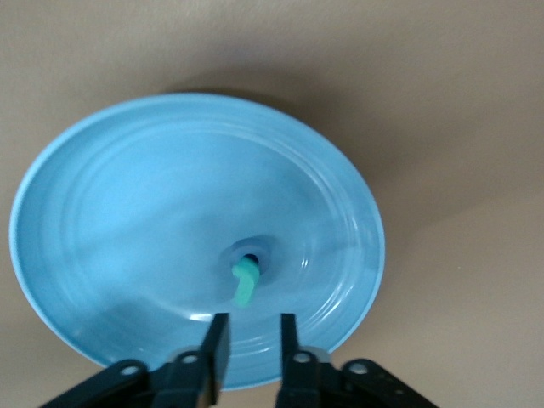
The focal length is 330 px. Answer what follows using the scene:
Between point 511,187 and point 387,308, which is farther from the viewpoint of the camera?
point 387,308

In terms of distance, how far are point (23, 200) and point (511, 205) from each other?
0.27 m

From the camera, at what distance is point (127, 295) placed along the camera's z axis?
0.20 meters

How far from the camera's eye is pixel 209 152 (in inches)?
6.58

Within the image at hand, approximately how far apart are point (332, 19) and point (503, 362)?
298mm

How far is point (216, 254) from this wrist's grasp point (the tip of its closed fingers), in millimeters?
52

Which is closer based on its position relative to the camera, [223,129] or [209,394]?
[209,394]

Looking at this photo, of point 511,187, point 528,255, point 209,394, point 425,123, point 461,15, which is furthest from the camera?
point 528,255

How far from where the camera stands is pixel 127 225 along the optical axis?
183 millimetres

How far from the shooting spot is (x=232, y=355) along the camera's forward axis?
0.739ft

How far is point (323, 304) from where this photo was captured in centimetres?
21.0

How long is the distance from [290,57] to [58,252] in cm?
16.0

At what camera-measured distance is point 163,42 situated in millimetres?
149

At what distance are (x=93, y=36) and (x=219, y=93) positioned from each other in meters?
0.06

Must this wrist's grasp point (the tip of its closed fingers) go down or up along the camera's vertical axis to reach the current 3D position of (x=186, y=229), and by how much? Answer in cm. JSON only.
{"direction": "up", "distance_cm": 5.0}

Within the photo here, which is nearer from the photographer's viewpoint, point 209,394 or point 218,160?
point 209,394

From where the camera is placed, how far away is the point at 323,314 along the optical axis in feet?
0.69

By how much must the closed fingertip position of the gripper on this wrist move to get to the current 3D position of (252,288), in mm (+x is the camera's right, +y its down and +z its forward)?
(-3, -14, 34)

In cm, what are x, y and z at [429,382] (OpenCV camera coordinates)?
(13.2, 14.9, 27.8)

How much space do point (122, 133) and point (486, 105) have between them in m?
0.19

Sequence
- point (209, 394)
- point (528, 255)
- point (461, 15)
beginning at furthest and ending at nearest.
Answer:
point (528, 255), point (461, 15), point (209, 394)

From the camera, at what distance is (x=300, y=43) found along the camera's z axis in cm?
15.3

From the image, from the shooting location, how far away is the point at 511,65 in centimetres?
16.4

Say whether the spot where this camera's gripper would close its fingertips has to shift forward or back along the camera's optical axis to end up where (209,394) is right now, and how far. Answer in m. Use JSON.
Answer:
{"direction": "back", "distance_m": 0.049}

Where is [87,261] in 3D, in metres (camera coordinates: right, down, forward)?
(-0.107, 0.031, 0.188)

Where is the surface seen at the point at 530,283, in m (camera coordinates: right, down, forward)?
(0.183, 0.054, 0.234)

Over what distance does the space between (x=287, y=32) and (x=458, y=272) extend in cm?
18.8
